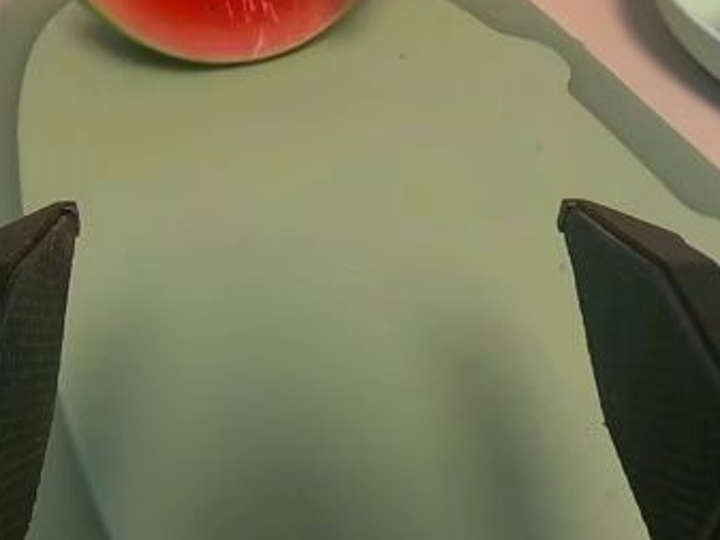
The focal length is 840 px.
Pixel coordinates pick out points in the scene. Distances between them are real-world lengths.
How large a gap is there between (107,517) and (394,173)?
12.6 cm

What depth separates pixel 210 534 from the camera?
0.165 metres

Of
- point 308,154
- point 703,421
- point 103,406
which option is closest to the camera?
point 703,421

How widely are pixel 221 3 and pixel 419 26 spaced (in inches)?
2.90

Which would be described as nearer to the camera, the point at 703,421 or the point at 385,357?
the point at 703,421

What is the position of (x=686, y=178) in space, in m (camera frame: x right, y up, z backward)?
(0.094, 0.027, -0.256)

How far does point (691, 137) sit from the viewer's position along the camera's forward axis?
0.895 ft

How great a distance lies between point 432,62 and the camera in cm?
28.4

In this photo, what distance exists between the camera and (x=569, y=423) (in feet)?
0.635

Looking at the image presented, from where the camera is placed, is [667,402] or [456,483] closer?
[667,402]

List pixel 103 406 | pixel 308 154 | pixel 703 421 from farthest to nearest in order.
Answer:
pixel 308 154 → pixel 103 406 → pixel 703 421

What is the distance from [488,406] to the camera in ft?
0.637

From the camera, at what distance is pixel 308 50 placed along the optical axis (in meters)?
0.283

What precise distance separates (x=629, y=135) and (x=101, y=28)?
0.582 feet

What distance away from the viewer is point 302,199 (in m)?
0.232

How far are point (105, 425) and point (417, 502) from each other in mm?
66

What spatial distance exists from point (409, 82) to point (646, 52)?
0.296ft

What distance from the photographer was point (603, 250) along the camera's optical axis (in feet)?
0.398

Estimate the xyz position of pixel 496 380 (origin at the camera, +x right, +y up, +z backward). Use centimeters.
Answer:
(3.0, -2.5, -19.9)

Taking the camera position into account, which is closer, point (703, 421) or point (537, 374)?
point (703, 421)

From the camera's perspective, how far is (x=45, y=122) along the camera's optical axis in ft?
0.791

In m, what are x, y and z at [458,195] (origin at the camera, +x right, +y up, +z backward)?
(0.027, 0.021, -0.241)

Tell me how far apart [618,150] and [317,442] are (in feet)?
0.455
